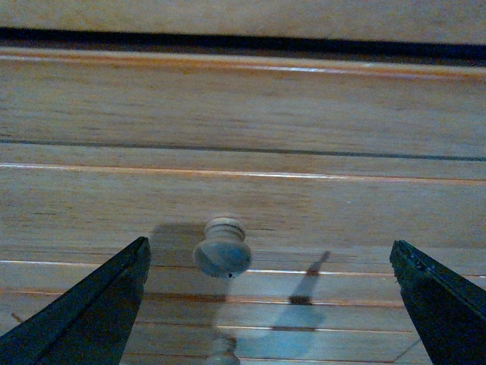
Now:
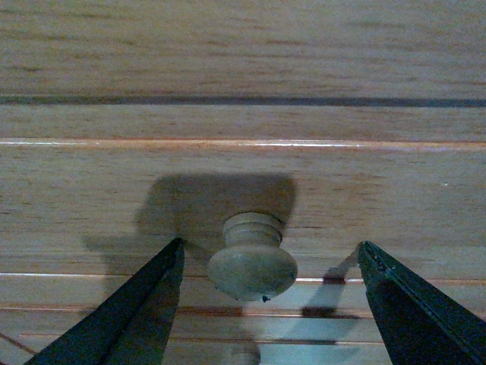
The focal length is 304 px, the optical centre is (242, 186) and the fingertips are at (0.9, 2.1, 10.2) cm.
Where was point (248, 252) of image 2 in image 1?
[219, 242]
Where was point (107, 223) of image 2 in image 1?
[123, 223]
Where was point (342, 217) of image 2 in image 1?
[286, 223]
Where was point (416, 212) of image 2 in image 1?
[335, 220]
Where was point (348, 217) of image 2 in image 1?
[290, 223]
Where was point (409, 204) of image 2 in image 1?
[330, 215]
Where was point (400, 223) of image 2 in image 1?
[326, 228]
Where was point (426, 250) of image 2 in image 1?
[349, 248]
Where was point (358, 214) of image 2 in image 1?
[296, 221]
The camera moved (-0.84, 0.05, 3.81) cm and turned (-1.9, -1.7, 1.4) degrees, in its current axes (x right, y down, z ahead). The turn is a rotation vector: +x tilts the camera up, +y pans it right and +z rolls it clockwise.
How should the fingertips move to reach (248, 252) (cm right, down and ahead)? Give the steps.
Match in image 1: (219, 242)
Lens distortion: small
With the camera's turn undone = (219, 242) rotated by (1.9, 1.7, -1.4) degrees = (229, 232)
Disparity in y = 232 − 252 = -20 px
Pixels from centre = 232 − 186 = 46 px
Depth = (focal length × move down − pixels from centre × move ahead) ÷ disparity = (304 × 0.05 − 46 × 3.81) ÷ (-20) = (15.2 − 175.26) ÷ (-20) = -160.06 ÷ (-20) = 8.0 cm
Right of the camera = (x − centre x) × depth ÷ focal length = (248 − 242) × 8.0 ÷ 304 = 0.2 cm
Down from the camera = (y − centre y) × depth ÷ focal length = (252 − 186) × 8.0 ÷ 304 = 1.7 cm
From the fingertips = (right, down, depth) − fingertips = (0.2, 1.7, 8.0) − (0.9, 2.1, 10.2) = (-0.7, -0.4, -2.2) cm
Between the fingers? maybe
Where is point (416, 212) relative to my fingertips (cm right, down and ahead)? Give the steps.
Match in image 1: (335, 220)
Lens distortion: small
With the camera's turn undone = (335, 220) rotated by (1.9, 1.7, -1.4) degrees = (345, 208)
Disparity in x = 345 − 416 = -71 px
Pixels from centre = 345 − 242 = 103 px
Depth = (focal length × move right − pixels from centre × move ahead) ÷ disparity = (304 × (-0.84) − 103 × 3.81) ÷ (-71) = (-255.36 − 392.43) ÷ (-71) = -647.79 ÷ (-71) = 9.1 cm
Right of the camera = (x − centre x) × depth ÷ focal length = (416 − 242) × 9.1 ÷ 304 = 5.2 cm
Down from the camera = (y − centre y) × depth ÷ focal length = (212 − 186) × 9.1 ÷ 304 = 0.8 cm
From the fingertips = (right, down, depth) − fingertips = (5.2, 0.8, 9.1) − (0.9, 2.1, 10.2) = (4.3, -1.3, -1.1) cm
Between the fingers? no
